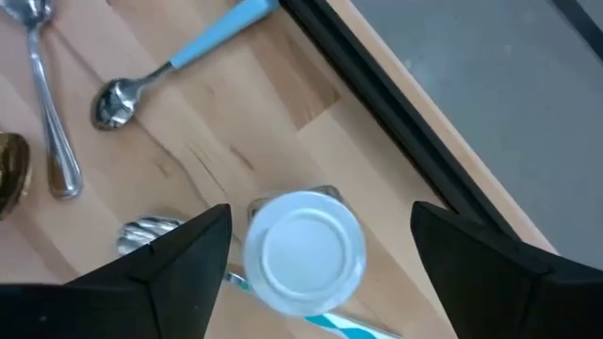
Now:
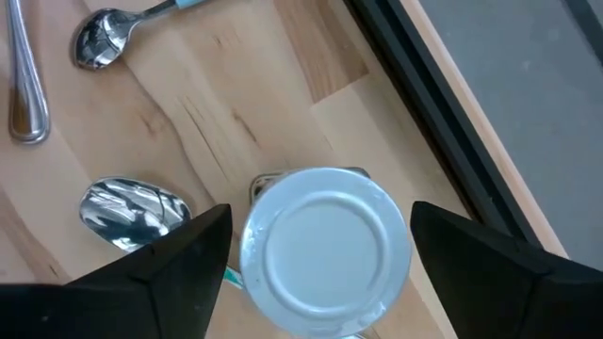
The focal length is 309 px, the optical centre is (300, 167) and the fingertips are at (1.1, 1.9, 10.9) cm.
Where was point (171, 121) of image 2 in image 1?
[179, 162]
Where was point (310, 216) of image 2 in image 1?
[292, 227]
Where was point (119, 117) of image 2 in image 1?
[137, 165]
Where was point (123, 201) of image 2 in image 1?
[153, 236]
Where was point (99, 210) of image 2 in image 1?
[135, 246]
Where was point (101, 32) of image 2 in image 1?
[114, 97]
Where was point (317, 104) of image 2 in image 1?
[301, 131]
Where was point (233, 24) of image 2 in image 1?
[221, 74]
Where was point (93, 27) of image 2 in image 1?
[108, 94]
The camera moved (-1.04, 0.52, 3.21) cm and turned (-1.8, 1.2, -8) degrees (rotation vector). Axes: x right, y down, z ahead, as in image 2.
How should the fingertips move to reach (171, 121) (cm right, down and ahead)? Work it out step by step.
Same point in image 1: (179, 162)
Lens distortion: small
Without the rotation = (179, 162) rotated by (1.8, -1.2, 8) degrees = (174, 135)
Parallax in y = 135 − 121 = 14 px
Pixels from centre = 135 − 167 = -32 px
Depth = (focal length × move down − pixels from centre × move ahead) ÷ parallax = (309 × 0.52 − (-32) × 3.21) ÷ 14 = (160.68 − (-102.72)) ÷ 14 = 263.4 ÷ 14 = 18.8 cm
Right of the camera = (x − centre x) × depth ÷ focal length = (171 − 300) × 18.8 ÷ 309 = -7.8 cm
Down from the camera = (y − centre y) × depth ÷ focal length = (121 − 167) × 18.8 ÷ 309 = -2.8 cm
From the fingertips = (right, down, depth) − fingertips = (-7.8, -2.8, 18.8) − (1.1, 1.9, 10.9) = (-8.9, -4.7, 7.9) cm
Would closing now pinch that exact spot? no
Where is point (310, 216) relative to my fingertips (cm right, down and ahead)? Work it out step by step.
Same point in image 1: (292, 227)
Lens distortion: small
Without the rotation = (292, 227) rotated by (1.8, -1.2, 8) degrees = (278, 215)
Parallax in x = 278 − 310 = -32 px
Pixels from centre = 278 − 300 = -22 px
Depth = (focal length × move right − pixels from centre × move ahead) ÷ parallax = (309 × (-1.04) − (-22) × 3.21) ÷ (-32) = (-321.36 − (-70.62)) ÷ (-32) = -250.74 ÷ (-32) = 7.8 cm
Right of the camera = (x − centre x) × depth ÷ focal length = (310 − 300) × 7.8 ÷ 309 = 0.3 cm
Down from the camera = (y − centre y) × depth ÷ focal length = (216 − 167) × 7.8 ÷ 309 = 1.2 cm
From the fingertips = (right, down, depth) − fingertips = (0.3, 1.2, 7.8) − (1.1, 1.9, 10.9) = (-0.8, -0.7, -3.1) cm
Would closing now pinch that exact spot? maybe
